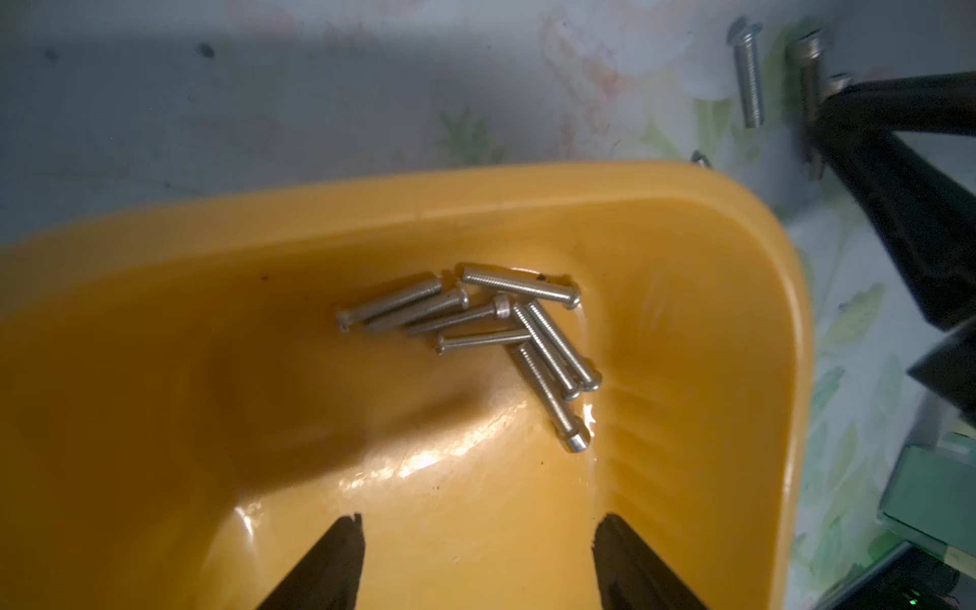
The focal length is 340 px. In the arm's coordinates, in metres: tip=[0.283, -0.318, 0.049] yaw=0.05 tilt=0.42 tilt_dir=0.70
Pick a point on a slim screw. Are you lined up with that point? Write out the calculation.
Slim screw: at (587, 375)
Going straight down, the gripper lands at: (447, 453)
Gap right in the image ≈ 0.055 m
Gap up in the image ≈ 0.023 m
Image right, in the arm's axes = (cos(yaw), sin(yaw)) = (cos(0.05), sin(0.05)) = (0.999, 0.050)
Image up, in the arm's axes = (-sin(yaw), cos(yaw)) = (-0.050, 0.999)
Move = gap right × image right + gap up × image up = 0.055 × (0.999, 0.050) + 0.023 × (-0.050, 0.999) = (0.054, 0.026) m
Target = tip + move = (0.283, -0.318) + (0.054, 0.026) = (0.337, -0.292) m
Distance to move = √(0.054² + 0.026²) = 0.060 m
Lined up (within 0.02 m)? 0.060 ≥ 0.02, so no
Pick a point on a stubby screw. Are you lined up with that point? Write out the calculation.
Stubby screw: at (425, 288)
Going straight down, the gripper lands at: (447, 453)
Gap right in the image ≈ -0.006 m
Gap up in the image ≈ 0.057 m
Image right, in the arm's axes = (cos(yaw), sin(yaw)) = (cos(0.05), sin(0.05)) = (0.999, 0.050)
Image up, in the arm's axes = (-sin(yaw), cos(yaw)) = (-0.050, 0.999)
Move = gap right × image right + gap up × image up = -0.006 × (0.999, 0.050) + 0.057 × (-0.050, 0.999) = (-0.009, 0.057) m
Target = tip + move = (0.283, -0.318) + (-0.009, 0.057) = (0.274, -0.261) m
Distance to move = √((-0.009)² + 0.057²) = 0.058 m
Lined up (within 0.02 m)? 0.058 ≥ 0.02, so no
